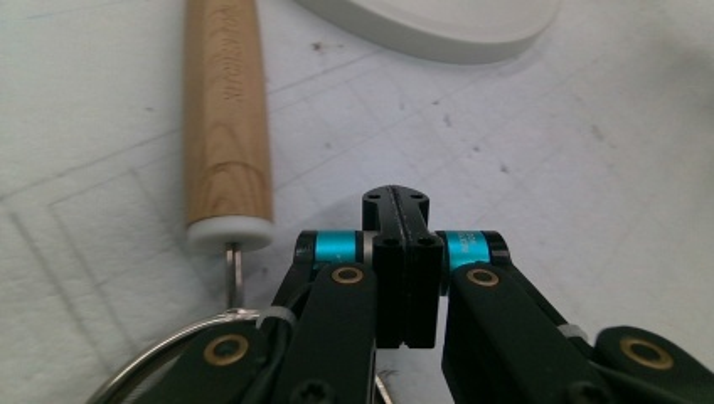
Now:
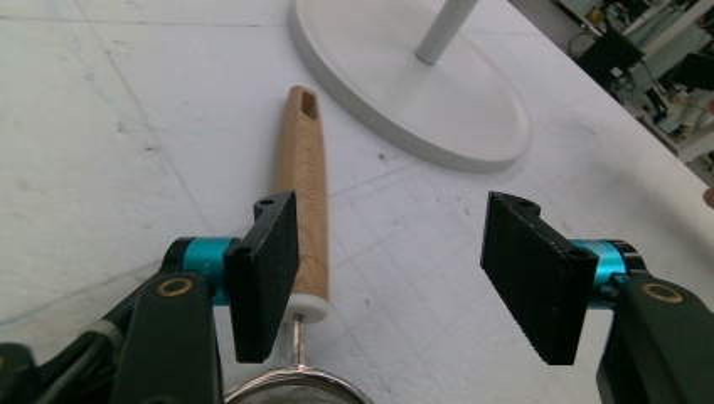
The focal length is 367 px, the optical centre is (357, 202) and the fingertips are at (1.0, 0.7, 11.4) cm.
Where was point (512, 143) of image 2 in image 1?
[528, 16]
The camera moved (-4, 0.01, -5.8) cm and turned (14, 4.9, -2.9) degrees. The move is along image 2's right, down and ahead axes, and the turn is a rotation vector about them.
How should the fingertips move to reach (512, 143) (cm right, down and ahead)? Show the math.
Match in image 1: (528, 16)
Lens distortion: small
Corrected for the turn = (528, 16) rotated by (-14, -4.9, 2.9) degrees = (485, 129)
Shift in x = 485 - 512 = -27 px
Pixels from centre = 485 - 357 = 128 px
Depth = (focal length × move right - pixels from centre × move ahead) / shift = (367 × (-4) - 128 × (-5.8)) / (-27) = (-1468 - (-742.4)) / (-27) = -725.6 / (-27) = 26.9 cm
Right of the camera = (x - centre x) × depth / focal length = (512 - 357) × 26.9 / 367 = 11.4 cm
Down from the camera = (y - centre y) × depth / focal length = (143 - 202) × 26.9 / 367 = -4.3 cm
From the fingertips = (right, down, depth) - fingertips = (11.4, -4.3, 26.9) - (1.0, 0.7, 11.4) = (10.4, -5.0, 15.5) cm
Between the fingers? no
